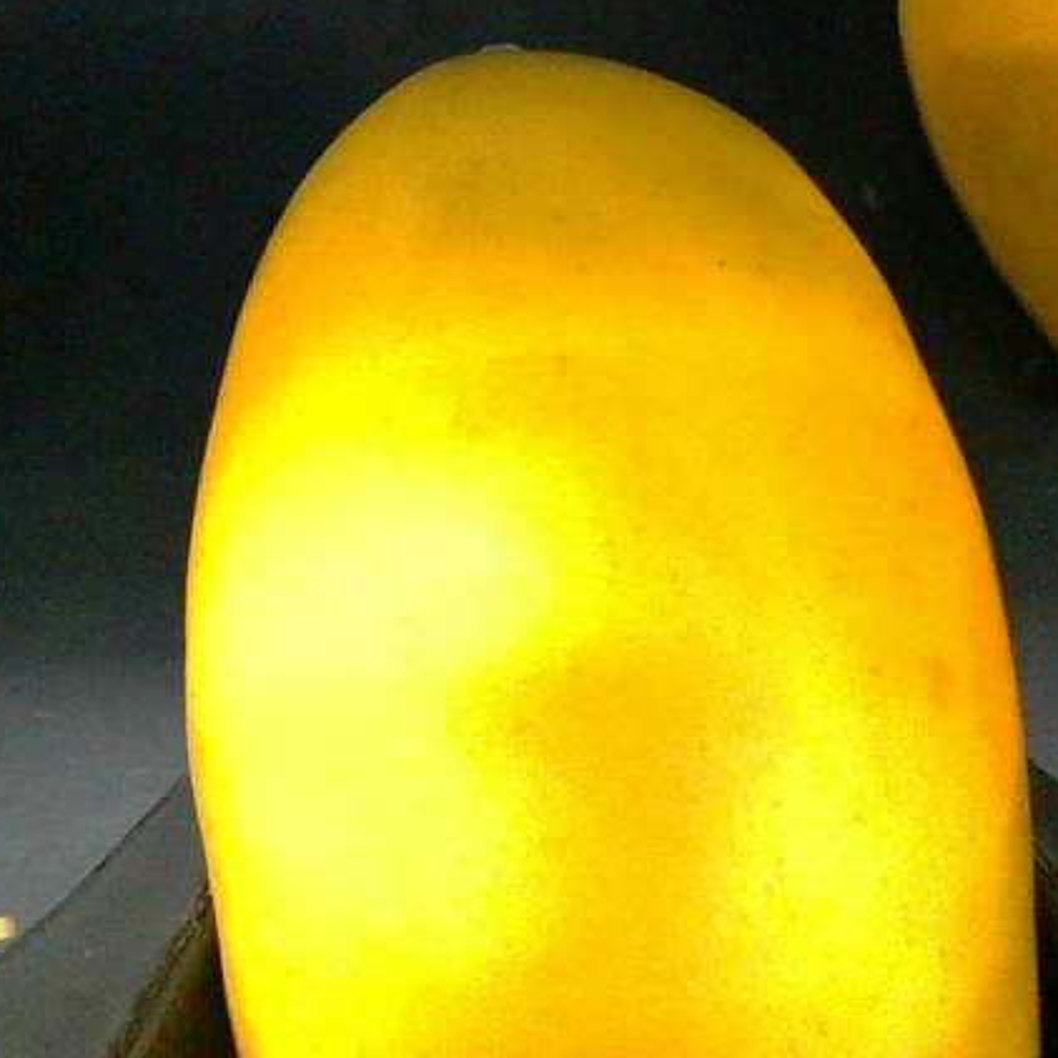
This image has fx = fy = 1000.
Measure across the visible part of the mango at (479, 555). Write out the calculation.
Physical size ≈ 5.6 cm
Edge pixels: (189, 555), (991, 555)
Apparent size = 991 − 189 = 802 px
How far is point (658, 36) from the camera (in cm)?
19.1
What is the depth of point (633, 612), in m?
0.060
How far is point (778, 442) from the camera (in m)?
0.064
